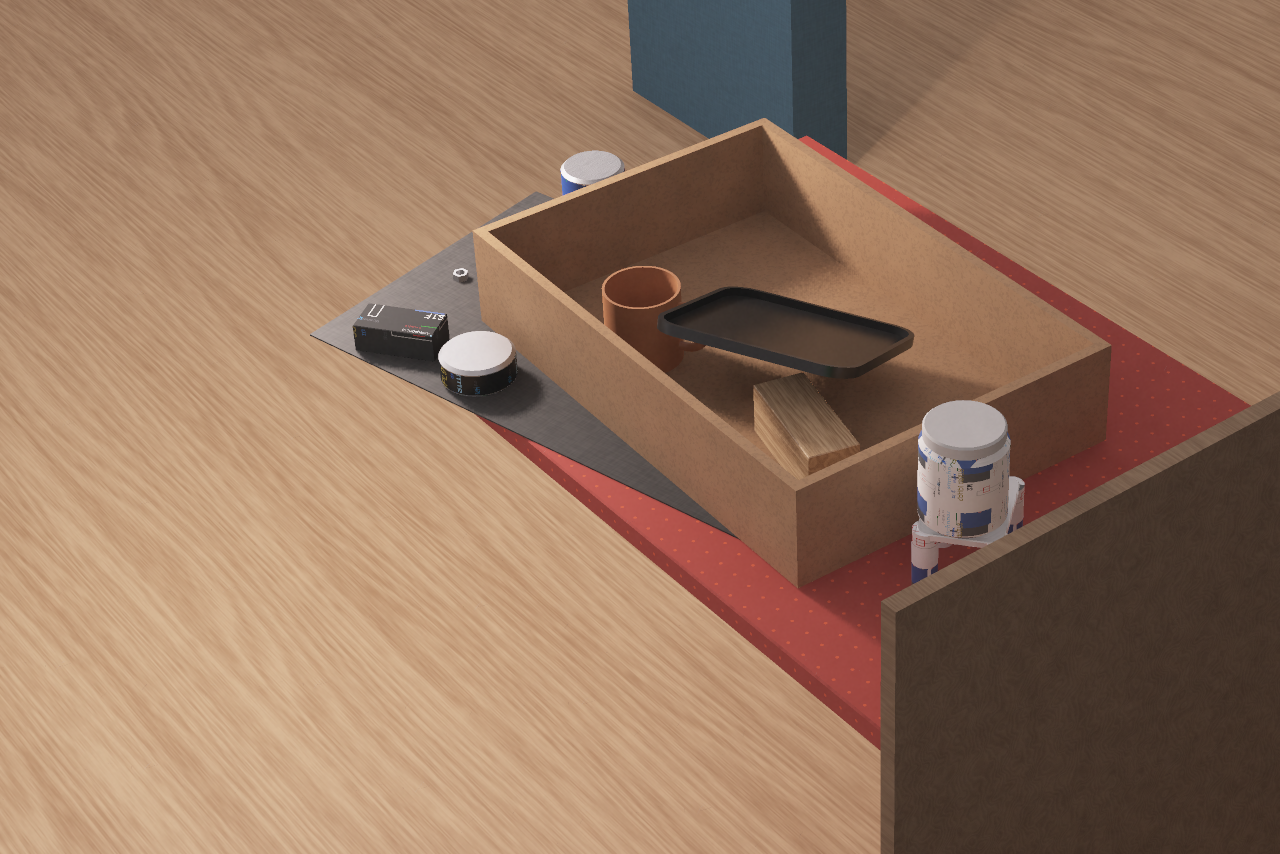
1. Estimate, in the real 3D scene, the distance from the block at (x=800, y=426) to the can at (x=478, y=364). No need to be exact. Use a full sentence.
Taking depth into account, the block at (x=800, y=426) and the can at (x=478, y=364) are 0.4 m apart.
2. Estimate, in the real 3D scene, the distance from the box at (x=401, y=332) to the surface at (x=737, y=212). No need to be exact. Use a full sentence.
Taking depth into account, the box at (x=401, y=332) and the surface at (x=737, y=212) are 0.5 m apart.
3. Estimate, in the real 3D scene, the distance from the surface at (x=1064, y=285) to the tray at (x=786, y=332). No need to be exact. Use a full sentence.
Taking depth into account, the surface at (x=1064, y=285) and the tray at (x=786, y=332) are 1.8 m apart.
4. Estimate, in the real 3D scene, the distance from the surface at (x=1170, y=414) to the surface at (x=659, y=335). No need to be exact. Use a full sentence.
Taking depth into account, the surface at (x=1170, y=414) and the surface at (x=659, y=335) are 0.6 m apart.
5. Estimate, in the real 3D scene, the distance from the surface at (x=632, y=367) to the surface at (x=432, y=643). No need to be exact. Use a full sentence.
Taking depth into account, the surface at (x=632, y=367) and the surface at (x=432, y=643) are 1.2 m apart.
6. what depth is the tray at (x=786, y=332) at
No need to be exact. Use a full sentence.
As far as I can tell, the tray at (x=786, y=332) is 2.8 m from the camera.
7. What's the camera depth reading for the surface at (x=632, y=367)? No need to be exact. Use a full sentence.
The surface at (x=632, y=367) sits 2.8 m from the camera.
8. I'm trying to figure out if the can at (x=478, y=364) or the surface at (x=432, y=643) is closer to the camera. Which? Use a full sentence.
In the comparison between the can at (x=478, y=364) and the surface at (x=432, y=643), the closer to the camera is the can at (x=478, y=364).
